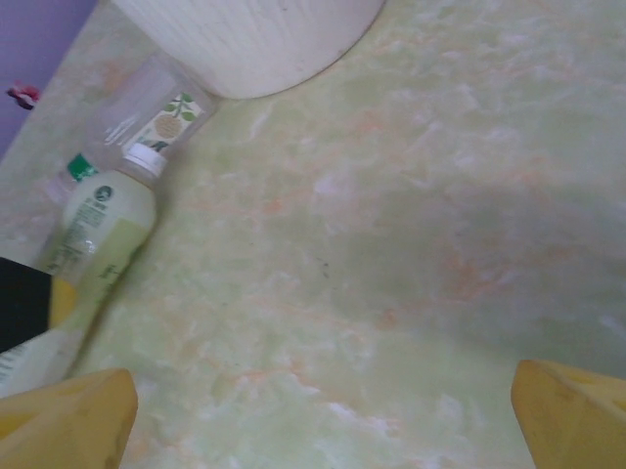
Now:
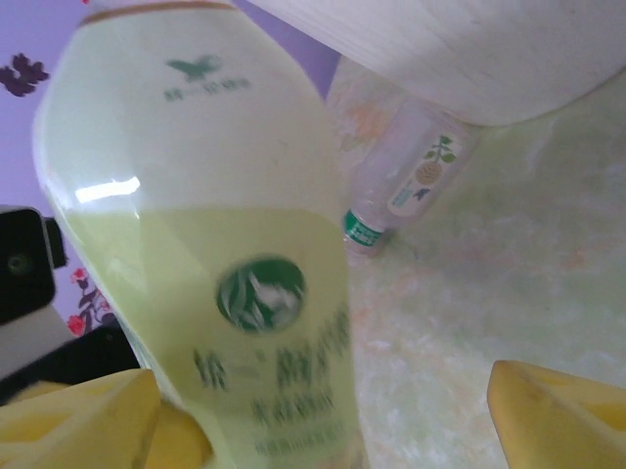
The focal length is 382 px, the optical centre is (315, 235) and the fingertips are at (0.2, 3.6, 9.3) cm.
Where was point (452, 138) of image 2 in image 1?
[193, 98]
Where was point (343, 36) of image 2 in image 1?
out of view
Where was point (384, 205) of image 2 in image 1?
[120, 150]
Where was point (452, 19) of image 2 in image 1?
out of view
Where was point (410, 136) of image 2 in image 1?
[153, 86]
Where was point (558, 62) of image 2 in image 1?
[277, 50]
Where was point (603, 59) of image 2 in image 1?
[307, 59]
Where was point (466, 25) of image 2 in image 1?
out of view
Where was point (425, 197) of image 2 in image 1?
[164, 151]
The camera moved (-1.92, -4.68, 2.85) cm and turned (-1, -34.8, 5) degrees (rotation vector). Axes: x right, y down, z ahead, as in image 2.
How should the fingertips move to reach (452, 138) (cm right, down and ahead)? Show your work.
In image 1: (193, 98)
Lens distortion: small
Without the rotation = (193, 98) rotated by (1, 34.8, -5) degrees = (420, 93)
Shift in y = 93 - 138 = -45 px
Pixels from centre = 93 - 235 = -142 px
Depth = (focal length * move down - pixels from centre * move ahead) / shift = (382 * (-4.68) - (-142) * 2.85) / (-45) = (-1787.76 - (-404.7)) / (-45) = -1383.06 / (-45) = 30.7 cm
Right of the camera = (x - centre x) * depth / focal length = (452 - 315) * 30.7 / 382 = 11.0 cm
Down from the camera = (y - centre y) * depth / focal length = (138 - 235) * 30.7 / 382 = -7.8 cm
Offset = (right, down, depth) - fingertips = (11.0, -7.8, 30.7) - (0.2, 3.6, 9.3) = (10.8, -11.4, 21.4) cm
Would the fingertips close on that exact spot? no
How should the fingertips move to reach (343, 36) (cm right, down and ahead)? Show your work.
In image 1: out of view, so can't triangulate
Estimated depth ≈ 24.1 cm
Right of the camera = (x - centre x) * depth / focal length = (343 - 315) * 24.1 / 382 = 1.8 cm
Down from the camera = (y - centre y) * depth / focal length = (36 - 235) * 24.1 / 382 = -12.6 cm
Offset = (right, down, depth) - fingertips = (1.8, -12.6, 24.1) - (0.2, 3.6, 9.3) = (1.6, -16.2, 14.8) cm
Would the fingertips close on that exact spot? no
